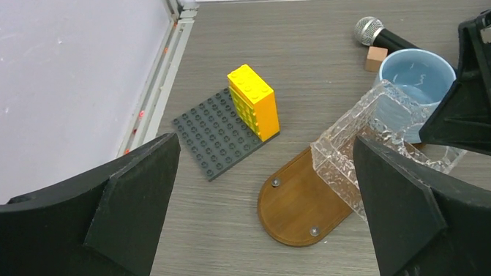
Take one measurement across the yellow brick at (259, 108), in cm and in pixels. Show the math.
True size ≈ 11.6 cm
Edge pixels: (234, 69), (276, 134)
Size in pixels = √((276 − 234)² + (134 − 69)²) = 77 px
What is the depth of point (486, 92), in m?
0.214
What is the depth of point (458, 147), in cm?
25.7
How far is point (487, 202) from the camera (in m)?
0.069
